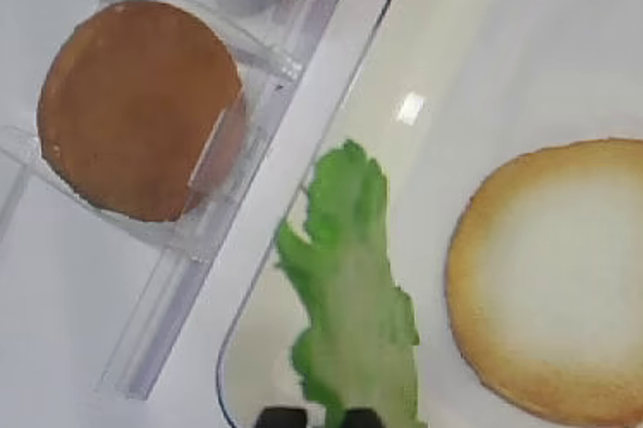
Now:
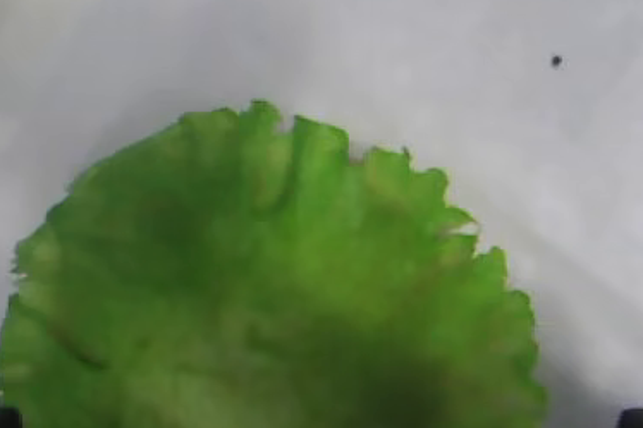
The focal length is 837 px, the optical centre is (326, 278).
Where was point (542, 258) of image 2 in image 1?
out of view
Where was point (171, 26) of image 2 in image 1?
[488, 104]
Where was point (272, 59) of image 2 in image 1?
[554, 102]
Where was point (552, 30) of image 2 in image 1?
out of view
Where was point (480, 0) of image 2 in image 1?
out of view
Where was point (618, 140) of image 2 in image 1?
out of view
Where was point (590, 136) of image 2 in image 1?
out of view
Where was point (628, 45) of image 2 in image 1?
out of view
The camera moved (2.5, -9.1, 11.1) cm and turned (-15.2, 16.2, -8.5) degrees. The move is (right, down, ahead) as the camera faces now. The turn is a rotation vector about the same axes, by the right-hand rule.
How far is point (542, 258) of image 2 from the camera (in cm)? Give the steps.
In image 1: out of view, so can't triangulate
Depth by eye ≈ 16.8 cm
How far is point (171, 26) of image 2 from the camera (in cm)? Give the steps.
In image 1: (488, 104)
Lens distortion: small
With the camera's turn undone = (488, 104) rotated by (15.2, -16.2, 8.5) degrees = (296, -131)
Disparity in y = -131 - 26 = -157 px
Pixels from centre = -131 - 278 = -409 px
Depth = (focal length · move down - pixels from centre · move ahead) / disparity = (837 · (-9.1) - (-409) · 11.1) / (-157) = (-7616.7 - (-4539.9)) / (-157) = -3076.8 / (-157) = 19.6 cm
